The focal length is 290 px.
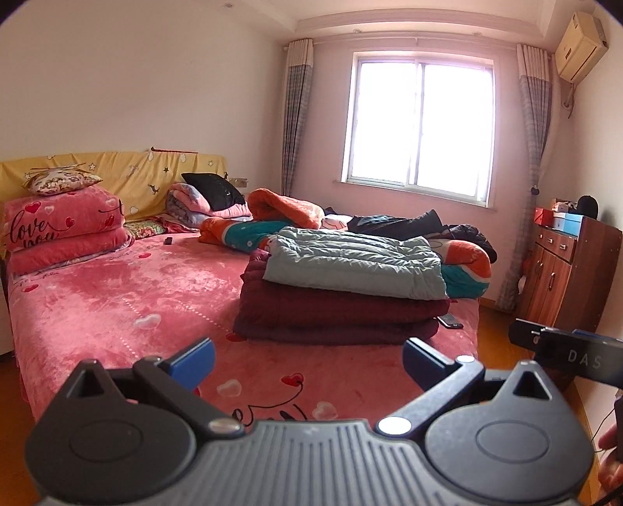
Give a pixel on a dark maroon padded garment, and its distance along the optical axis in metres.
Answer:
(335,311), 0.619 metres

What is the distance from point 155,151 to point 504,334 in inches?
108.51

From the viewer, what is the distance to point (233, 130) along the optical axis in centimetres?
222.9

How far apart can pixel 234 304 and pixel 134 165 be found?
140.6 cm

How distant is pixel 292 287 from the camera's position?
0.66 metres

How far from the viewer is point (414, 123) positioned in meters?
2.19

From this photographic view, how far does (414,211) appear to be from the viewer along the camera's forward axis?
234.6cm

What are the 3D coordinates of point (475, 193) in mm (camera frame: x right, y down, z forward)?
(1378, -672, 2087)

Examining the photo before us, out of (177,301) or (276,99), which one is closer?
(177,301)

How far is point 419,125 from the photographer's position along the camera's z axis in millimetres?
2166

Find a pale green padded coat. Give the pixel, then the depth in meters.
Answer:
(354, 265), 0.659 meters

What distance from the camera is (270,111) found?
2510 mm

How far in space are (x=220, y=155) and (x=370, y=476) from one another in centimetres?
250.9

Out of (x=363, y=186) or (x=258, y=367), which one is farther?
(x=363, y=186)

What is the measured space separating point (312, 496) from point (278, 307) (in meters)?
0.57

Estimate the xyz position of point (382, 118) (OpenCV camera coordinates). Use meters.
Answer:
(0.656, -1.409, 2.323)

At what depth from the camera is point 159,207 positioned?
5.668 ft

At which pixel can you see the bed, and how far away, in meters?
(117,288), 0.843 meters

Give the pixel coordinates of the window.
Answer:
(421, 129)

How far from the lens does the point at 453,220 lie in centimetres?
218.7

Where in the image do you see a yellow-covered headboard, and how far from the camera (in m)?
(129, 175), 1.510 m

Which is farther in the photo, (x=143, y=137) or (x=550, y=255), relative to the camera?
(x=143, y=137)
